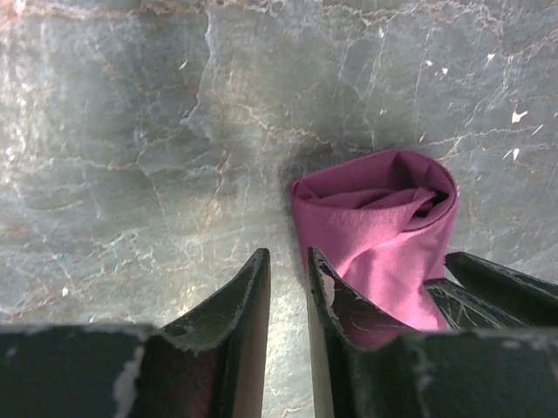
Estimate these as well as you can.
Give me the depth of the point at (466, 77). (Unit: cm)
17
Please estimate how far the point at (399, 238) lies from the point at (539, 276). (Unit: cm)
23
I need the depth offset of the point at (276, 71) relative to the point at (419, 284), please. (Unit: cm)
-7
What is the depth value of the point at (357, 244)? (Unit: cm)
16
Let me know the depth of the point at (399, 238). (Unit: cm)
16
